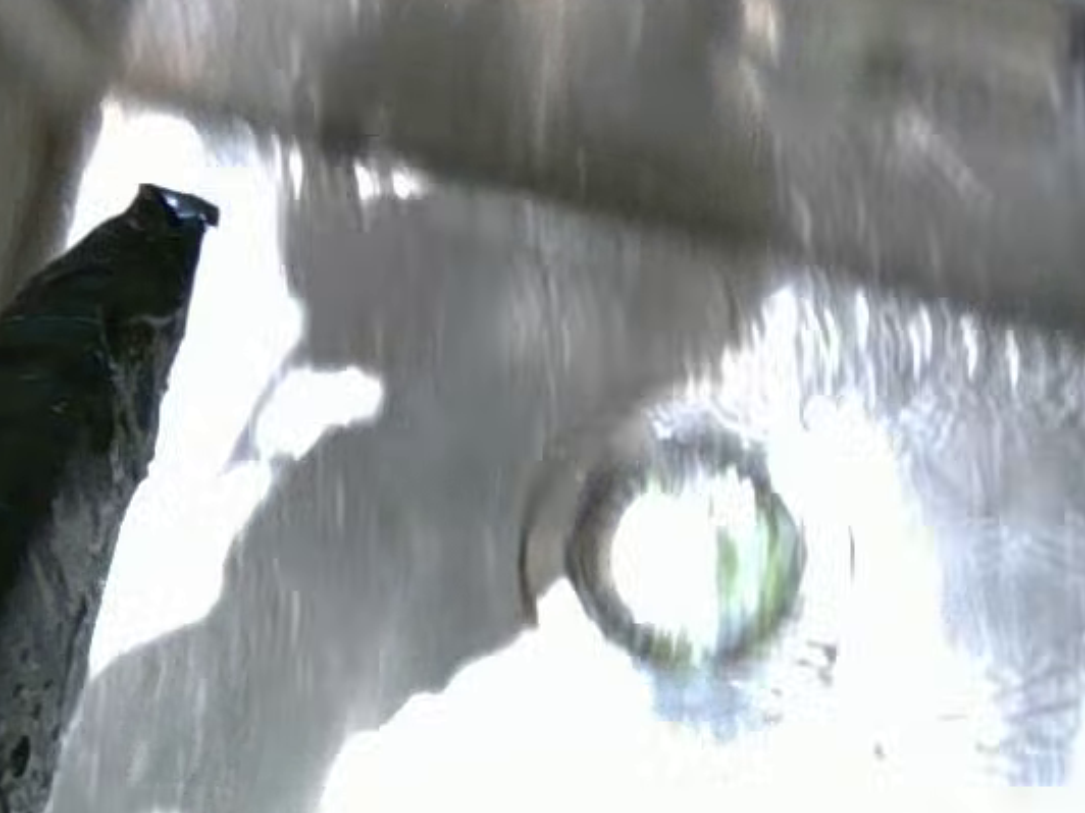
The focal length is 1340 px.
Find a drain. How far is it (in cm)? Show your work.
Location: (684, 549)
Edge pixels: (627, 446), (741, 662)
Size in the image = √((741 - 627)² + (662 - 446)²) = 244 px
Actual size ≈ 8.8 cm
Distance from the camera = focal length · actual size / size in the image = 1340 · 8.8 / 244 = 48.3 cm
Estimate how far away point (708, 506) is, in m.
0.481
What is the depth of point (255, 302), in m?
0.477
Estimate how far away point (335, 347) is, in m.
0.478
